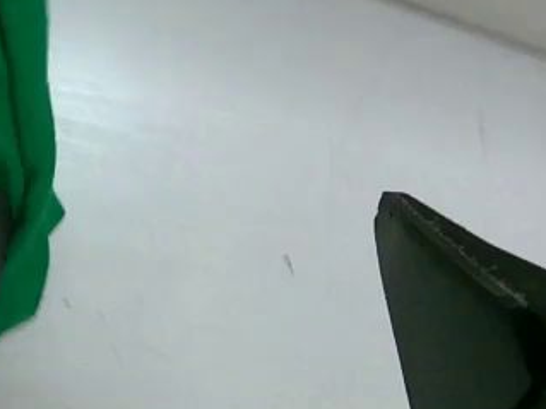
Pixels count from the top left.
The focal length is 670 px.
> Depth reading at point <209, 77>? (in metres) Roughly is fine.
0.35 meters
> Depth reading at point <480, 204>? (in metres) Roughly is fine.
0.45 meters
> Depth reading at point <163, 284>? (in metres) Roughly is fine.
0.34 meters
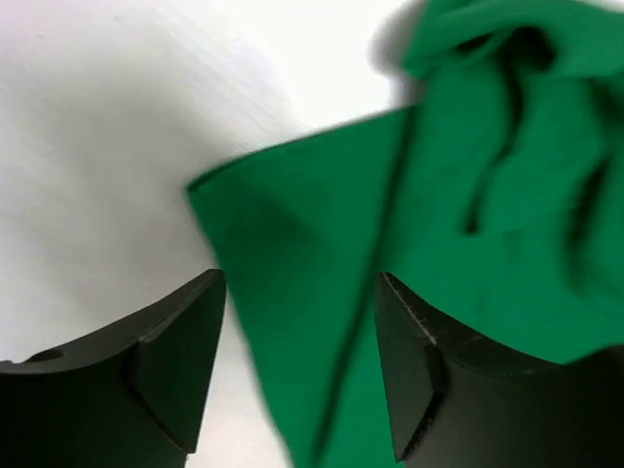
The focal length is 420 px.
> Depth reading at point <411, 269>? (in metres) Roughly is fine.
0.21 meters
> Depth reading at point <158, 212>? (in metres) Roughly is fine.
0.17 meters
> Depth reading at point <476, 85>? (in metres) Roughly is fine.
0.17 meters
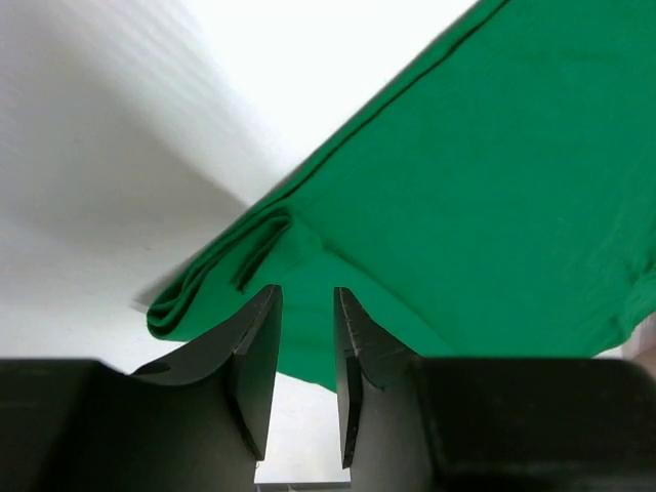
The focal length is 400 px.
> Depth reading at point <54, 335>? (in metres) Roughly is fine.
0.18 meters
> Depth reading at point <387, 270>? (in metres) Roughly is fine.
0.24 meters
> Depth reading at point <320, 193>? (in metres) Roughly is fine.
0.18 meters
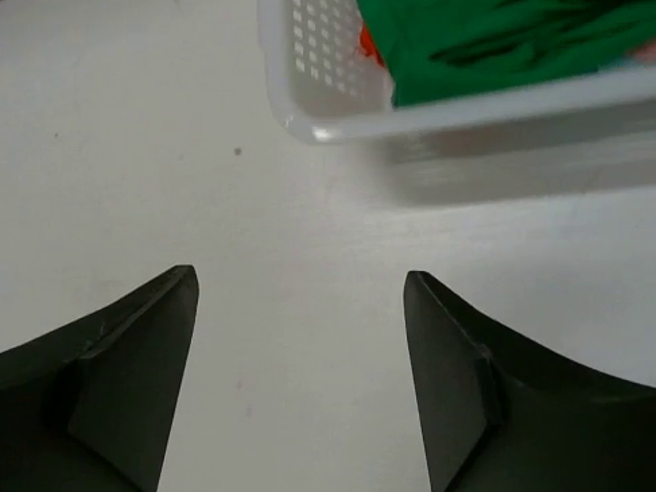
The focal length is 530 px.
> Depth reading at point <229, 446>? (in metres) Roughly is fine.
0.40 meters
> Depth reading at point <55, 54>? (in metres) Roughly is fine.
0.51 meters
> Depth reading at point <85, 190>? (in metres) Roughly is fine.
0.48 meters
